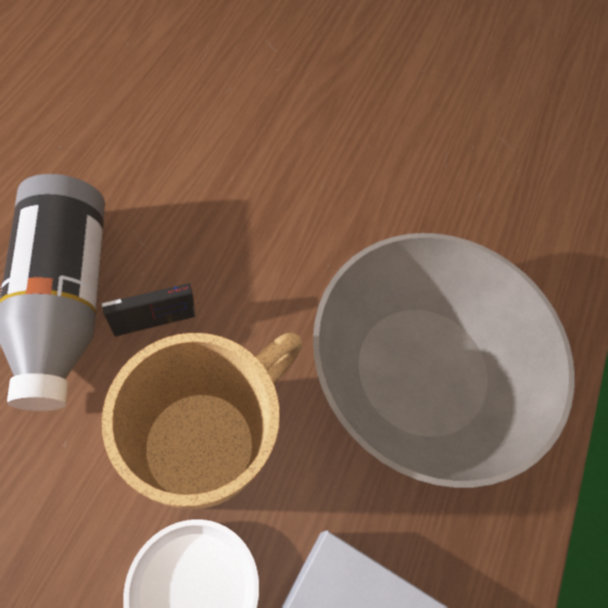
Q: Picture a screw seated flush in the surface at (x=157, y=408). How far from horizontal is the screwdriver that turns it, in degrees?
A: 7
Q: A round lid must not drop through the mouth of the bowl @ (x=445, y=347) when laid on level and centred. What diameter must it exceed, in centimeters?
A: 15.4
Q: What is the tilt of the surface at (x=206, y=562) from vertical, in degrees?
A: 90
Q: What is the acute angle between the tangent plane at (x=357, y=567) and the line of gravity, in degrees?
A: 90
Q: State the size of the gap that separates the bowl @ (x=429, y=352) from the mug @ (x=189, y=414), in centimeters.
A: 0.7
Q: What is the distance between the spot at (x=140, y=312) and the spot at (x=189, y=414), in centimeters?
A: 7.0
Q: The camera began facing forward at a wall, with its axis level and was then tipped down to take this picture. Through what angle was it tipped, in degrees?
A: 64
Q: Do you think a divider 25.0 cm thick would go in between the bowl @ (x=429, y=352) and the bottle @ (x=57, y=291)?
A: No.
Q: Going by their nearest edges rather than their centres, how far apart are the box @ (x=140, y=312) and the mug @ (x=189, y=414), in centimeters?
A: 4.5
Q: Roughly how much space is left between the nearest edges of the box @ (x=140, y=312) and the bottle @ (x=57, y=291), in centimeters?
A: 0.6
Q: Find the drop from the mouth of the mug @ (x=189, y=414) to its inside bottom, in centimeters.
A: 7.9
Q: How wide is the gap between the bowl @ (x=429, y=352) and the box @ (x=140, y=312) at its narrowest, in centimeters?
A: 7.7
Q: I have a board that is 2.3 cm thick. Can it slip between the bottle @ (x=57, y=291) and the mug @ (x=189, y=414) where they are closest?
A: Yes.
